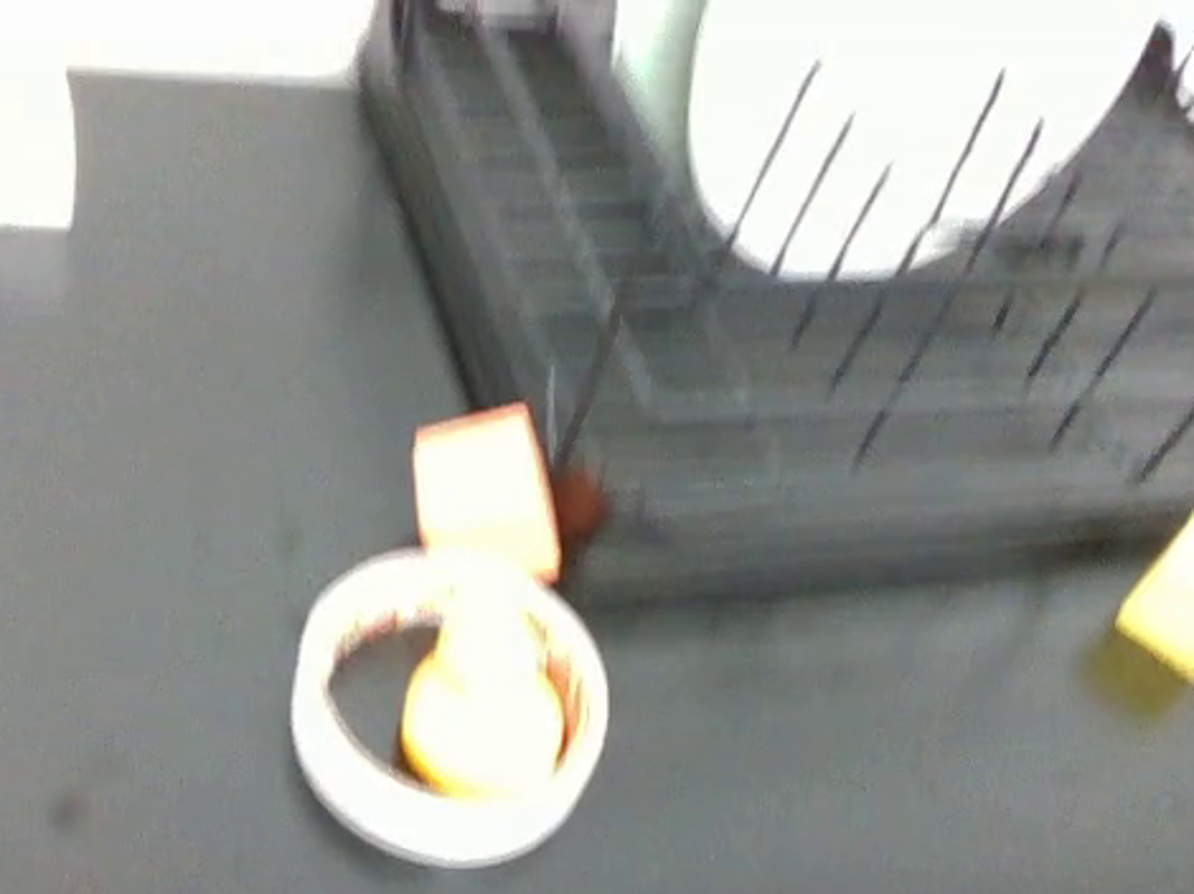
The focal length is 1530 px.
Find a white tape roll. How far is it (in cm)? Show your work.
Position in the image: (402, 590)
Endpoints: (296, 686), (605, 735)
Apparent size = √((605 - 296)² + (735 - 686)²) = 313 px
True size ≈ 9.3 cm
Distance = focal length · true size / apparent size = 1530 · 9.3 / 313 = 45.5 cm
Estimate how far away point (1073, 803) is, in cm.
51.3
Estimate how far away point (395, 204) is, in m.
0.630
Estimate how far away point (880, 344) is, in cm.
61.3
